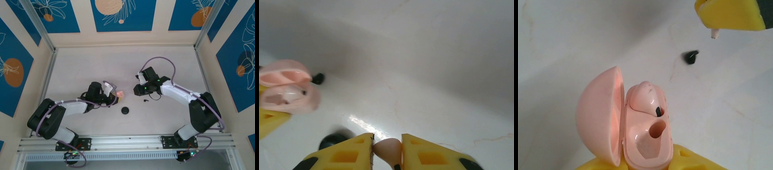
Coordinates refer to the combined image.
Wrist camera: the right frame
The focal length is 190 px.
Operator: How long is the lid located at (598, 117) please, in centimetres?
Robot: It comes to about 3.4 centimetres.
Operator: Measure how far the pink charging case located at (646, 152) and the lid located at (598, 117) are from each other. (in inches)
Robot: Estimated: 1.0 inches.
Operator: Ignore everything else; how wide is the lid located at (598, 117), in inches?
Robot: I'd put it at 0.8 inches.
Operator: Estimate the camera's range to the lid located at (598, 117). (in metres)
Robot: Looks like 0.065 metres.
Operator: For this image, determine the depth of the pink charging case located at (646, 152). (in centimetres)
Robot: The camera is 7.4 centimetres from the pink charging case located at (646, 152).
